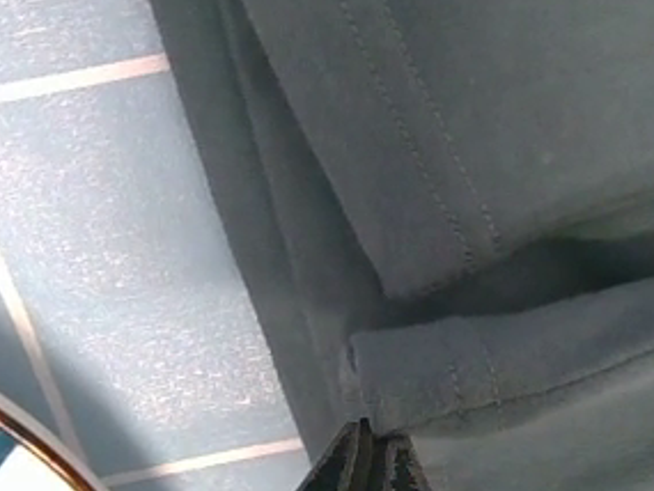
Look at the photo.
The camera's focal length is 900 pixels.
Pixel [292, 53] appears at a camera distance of 15.5 centimeters.
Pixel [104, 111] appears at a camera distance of 16.0 centimeters.
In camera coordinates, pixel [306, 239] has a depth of 16.9 centimeters.
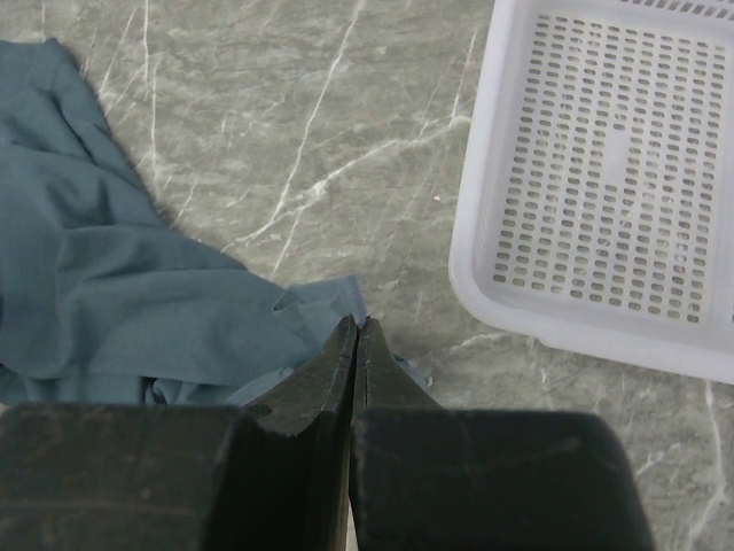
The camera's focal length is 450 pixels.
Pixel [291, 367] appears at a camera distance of 34.5 centimeters.
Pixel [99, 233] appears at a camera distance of 33.5 centimeters.
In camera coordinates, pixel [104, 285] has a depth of 33.1 centimeters.
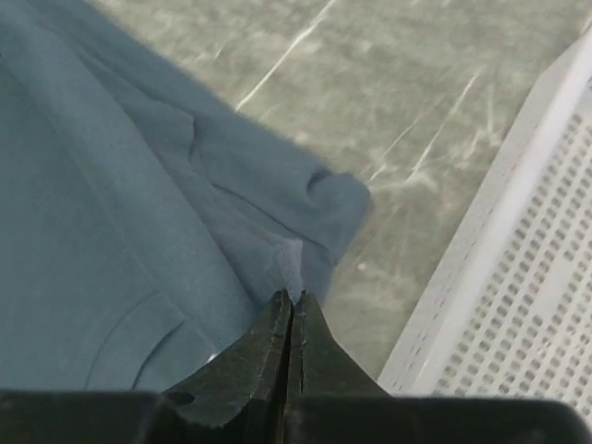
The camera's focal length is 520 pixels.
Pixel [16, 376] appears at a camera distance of 27.9 centimeters.
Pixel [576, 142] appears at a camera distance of 39.3 centimeters.
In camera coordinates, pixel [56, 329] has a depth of 28.5 centimeters.
